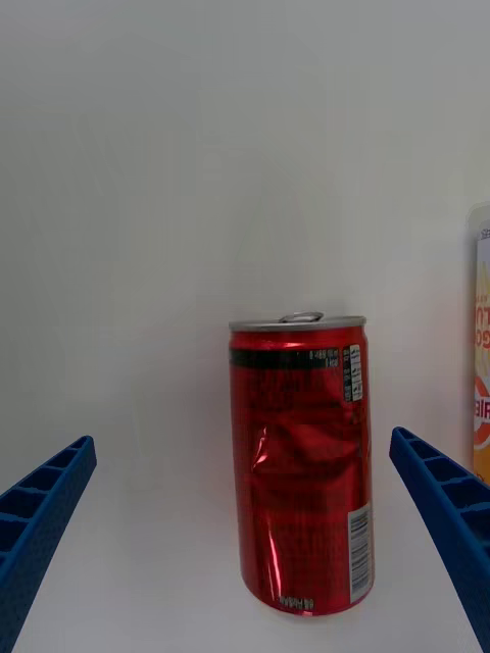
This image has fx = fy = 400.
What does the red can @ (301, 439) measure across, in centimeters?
4.8
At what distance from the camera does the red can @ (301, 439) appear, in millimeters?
131
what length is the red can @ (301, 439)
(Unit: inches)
4.5
